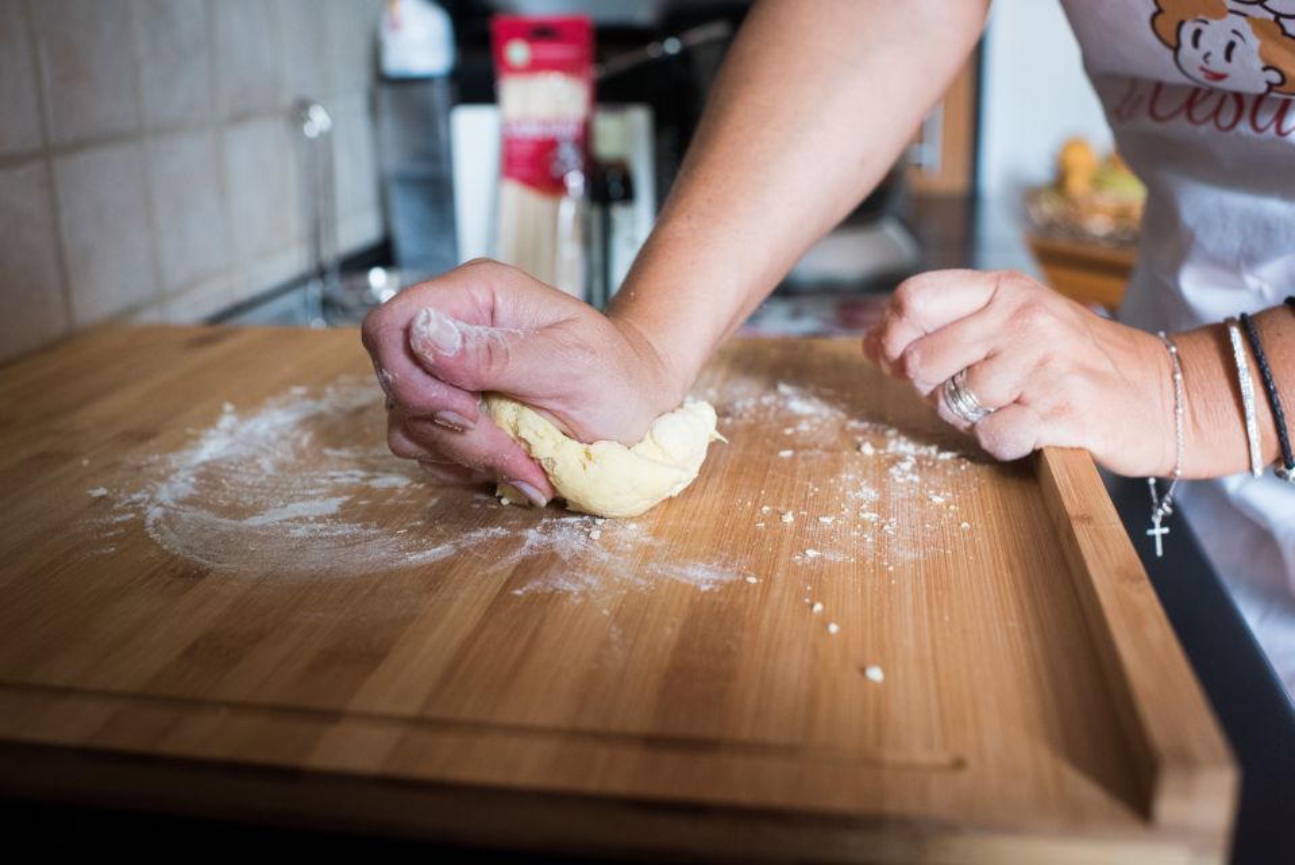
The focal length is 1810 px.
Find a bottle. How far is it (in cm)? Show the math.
Location: (612, 208)
Edges: (605, 306), (613, 110)
Apparent size = sqrt((613 - 605)^2 + (306 - 110)^2) = 196 px
Real size ≈ 16.4 cm
Depth = focal length * real size / apparent size = 1810 * 16.4 / 196 = 151.4 cm
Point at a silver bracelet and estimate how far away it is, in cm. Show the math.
Location: (1179, 449)
Edges: (1157, 557), (1171, 338)
Apparent size = sqrt((1171 - 1157)^2 + (557 - 338)^2) = 219 px
Real size ≈ 11.9 cm
Depth = focal length * real size / apparent size = 1810 * 11.9 / 219 = 98.4 cm
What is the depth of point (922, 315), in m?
0.966
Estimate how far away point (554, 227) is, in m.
1.572
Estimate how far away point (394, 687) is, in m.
0.773
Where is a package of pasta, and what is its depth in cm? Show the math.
Location: (543, 145)
Edges: (543, 18), (548, 283)
Apparent size = sqrt((548 - 543)^2 + (283 - 18)^2) = 265 px
Real size ≈ 22.7 cm
Depth = focal length * real size / apparent size = 1810 * 22.7 / 265 = 155.0 cm
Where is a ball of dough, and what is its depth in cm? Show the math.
Location: (612, 461)
Edges: (501, 429), (701, 461)
Apparent size = sqrt((701 - 501)^2 + (461 - 429)^2) = 203 px
Real size ≈ 10.2 cm
Depth = focal length * real size / apparent size = 1810 * 10.2 / 203 = 90.9 cm
